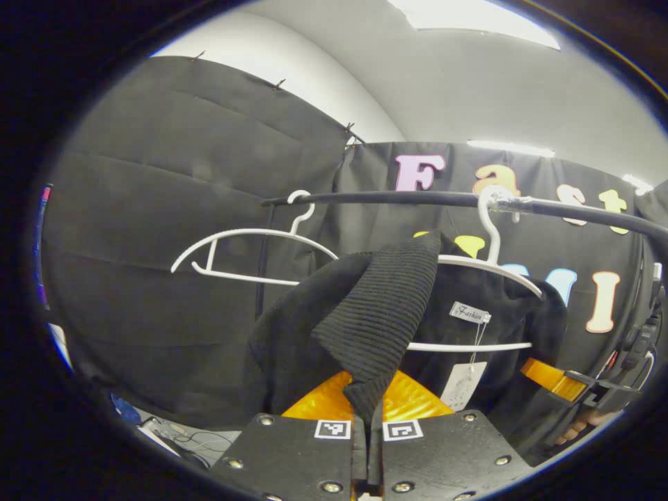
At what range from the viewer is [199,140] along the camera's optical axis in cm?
67.9

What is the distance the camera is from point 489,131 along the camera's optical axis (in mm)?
2101

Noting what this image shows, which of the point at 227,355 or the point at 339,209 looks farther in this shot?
the point at 339,209

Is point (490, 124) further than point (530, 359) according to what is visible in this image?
Yes

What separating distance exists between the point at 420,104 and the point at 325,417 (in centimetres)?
328.4

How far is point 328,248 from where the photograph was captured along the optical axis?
1.259 m

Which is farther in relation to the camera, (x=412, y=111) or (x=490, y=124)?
(x=412, y=111)

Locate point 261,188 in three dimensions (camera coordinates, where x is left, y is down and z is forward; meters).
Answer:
(0.348, -0.330, 0.977)

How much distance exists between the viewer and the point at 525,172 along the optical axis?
29.34 inches

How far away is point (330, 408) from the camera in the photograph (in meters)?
0.076

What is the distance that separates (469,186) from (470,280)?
1.019 m

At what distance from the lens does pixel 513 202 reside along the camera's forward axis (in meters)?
0.160

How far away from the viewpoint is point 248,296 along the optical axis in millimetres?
938

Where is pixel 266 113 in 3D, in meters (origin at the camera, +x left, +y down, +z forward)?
(0.380, -0.792, 0.897)

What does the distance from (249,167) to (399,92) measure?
2.452m

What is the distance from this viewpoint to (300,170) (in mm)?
1158

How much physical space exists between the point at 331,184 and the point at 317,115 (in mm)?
537

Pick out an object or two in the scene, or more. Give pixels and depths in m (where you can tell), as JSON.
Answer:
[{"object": "black knit garment", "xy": [366, 320], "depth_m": 0.097}, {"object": "white hanger", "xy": [493, 250]}, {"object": "dark rail", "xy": [449, 200], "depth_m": 0.224}]
